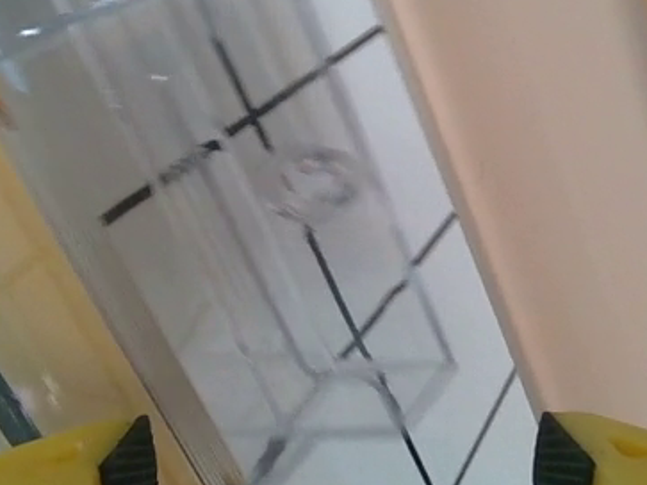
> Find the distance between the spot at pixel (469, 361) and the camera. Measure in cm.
35.4 cm
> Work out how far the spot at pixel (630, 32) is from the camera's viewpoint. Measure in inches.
11.7 in
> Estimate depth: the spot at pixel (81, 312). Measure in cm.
11.9 cm
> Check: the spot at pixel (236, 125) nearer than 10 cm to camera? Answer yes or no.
no
